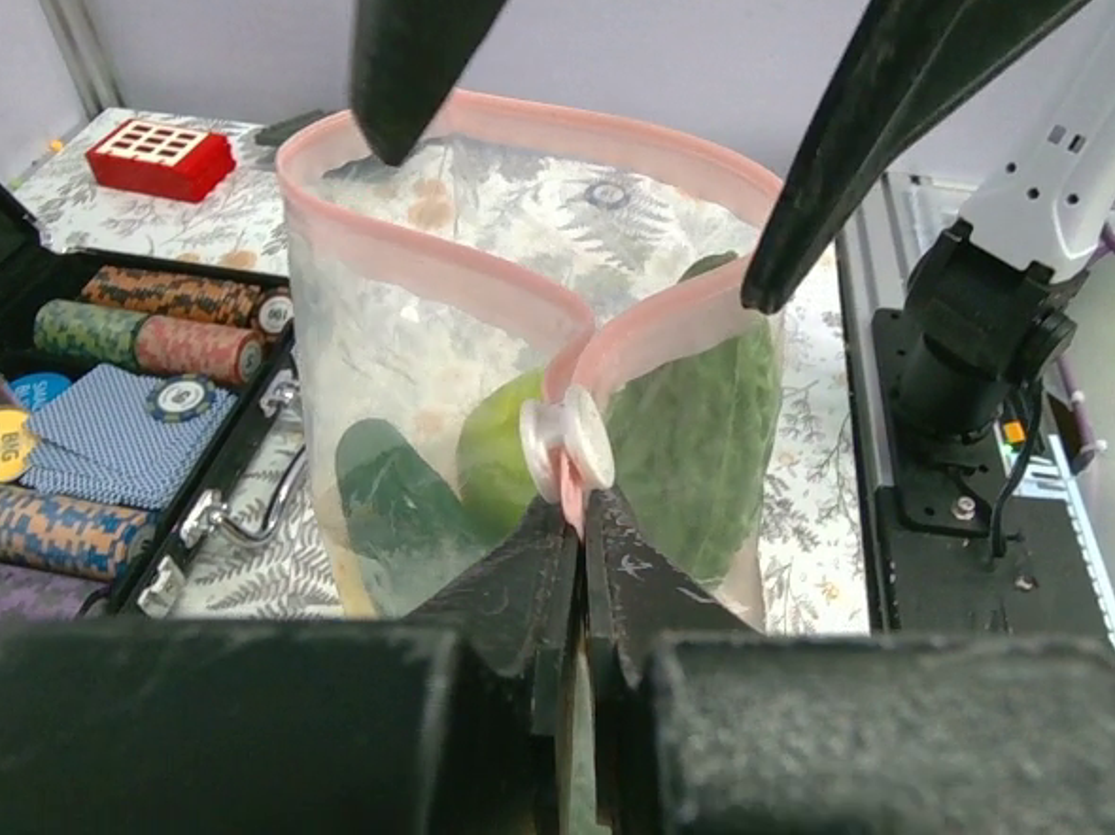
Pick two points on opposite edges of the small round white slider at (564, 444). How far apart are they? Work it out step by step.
Physical size ≈ 1.3 cm
Endpoints: (524, 457), (606, 431)
Size in pixels = √((606 - 524)² + (457 - 431)²) = 86 px
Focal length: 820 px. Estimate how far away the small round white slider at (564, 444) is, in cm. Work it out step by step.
Distance from the camera = focal length × physical size / size in pixels = 820 × 1.3 / 86 = 12.4 cm
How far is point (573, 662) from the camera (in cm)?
8.7
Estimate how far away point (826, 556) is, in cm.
48.1
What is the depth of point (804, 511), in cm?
50.3
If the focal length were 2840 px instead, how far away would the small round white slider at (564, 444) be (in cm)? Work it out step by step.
Distance from the camera = focal length × physical size / size in pixels = 2840 × 1.3 / 86 = 42.9 cm
